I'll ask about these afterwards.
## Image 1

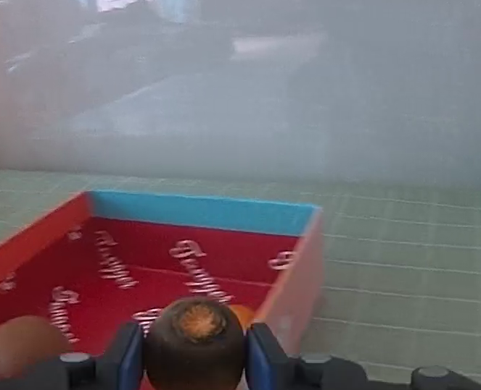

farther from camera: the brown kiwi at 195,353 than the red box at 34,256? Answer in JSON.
{"result": false}
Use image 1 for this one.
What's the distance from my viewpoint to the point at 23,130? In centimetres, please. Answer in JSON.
{"result_cm": 64.7}
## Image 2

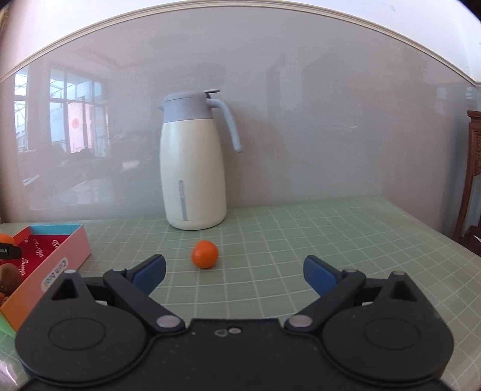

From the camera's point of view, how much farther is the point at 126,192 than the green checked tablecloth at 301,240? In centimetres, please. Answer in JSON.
{"result_cm": 15.2}
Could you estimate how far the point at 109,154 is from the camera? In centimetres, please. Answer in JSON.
{"result_cm": 49.1}
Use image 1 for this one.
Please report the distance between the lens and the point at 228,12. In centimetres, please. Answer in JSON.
{"result_cm": 49.9}
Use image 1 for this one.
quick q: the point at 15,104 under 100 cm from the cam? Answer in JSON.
{"result": true}
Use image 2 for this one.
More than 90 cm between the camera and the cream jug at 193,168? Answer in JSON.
{"result": false}
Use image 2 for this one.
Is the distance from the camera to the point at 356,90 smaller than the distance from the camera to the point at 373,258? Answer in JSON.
{"result": false}
